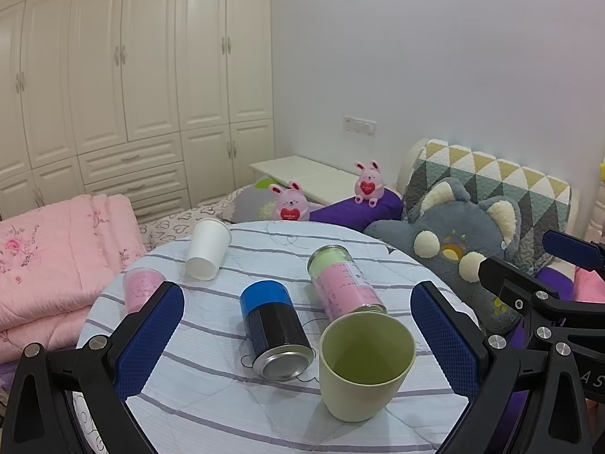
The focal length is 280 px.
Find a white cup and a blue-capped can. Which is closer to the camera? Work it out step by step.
White cup: at (211, 240), depth ≈ 42.0 cm
Blue-capped can: at (282, 352), depth ≈ 23.4 cm
Depths: 23.4 < 42.0
Answer: blue-capped can
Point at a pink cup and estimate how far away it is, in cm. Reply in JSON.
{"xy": [141, 282], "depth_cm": 31.5}
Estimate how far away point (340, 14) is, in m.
1.316
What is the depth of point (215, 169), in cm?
205.9
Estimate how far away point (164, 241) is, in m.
1.291
